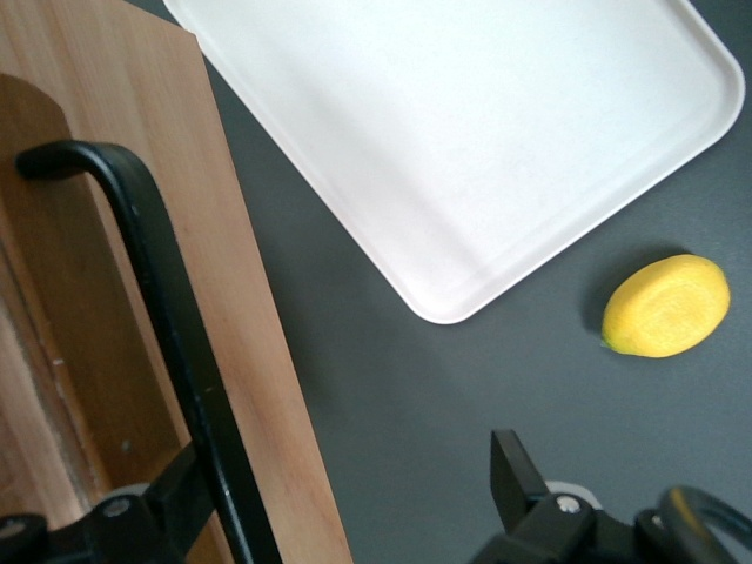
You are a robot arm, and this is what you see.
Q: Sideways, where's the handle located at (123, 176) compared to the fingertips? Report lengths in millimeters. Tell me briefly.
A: Around 54 millimetres left.
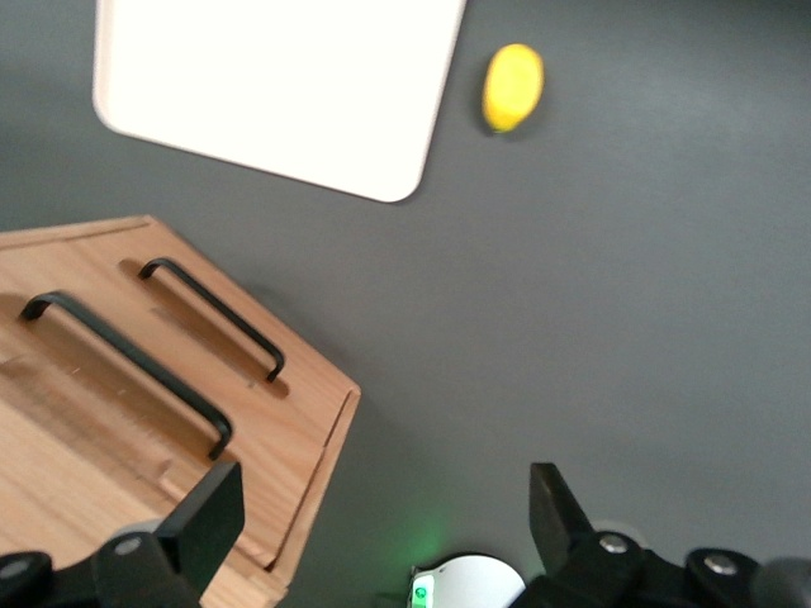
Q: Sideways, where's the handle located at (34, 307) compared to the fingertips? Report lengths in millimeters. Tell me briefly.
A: Around 250 millimetres left.
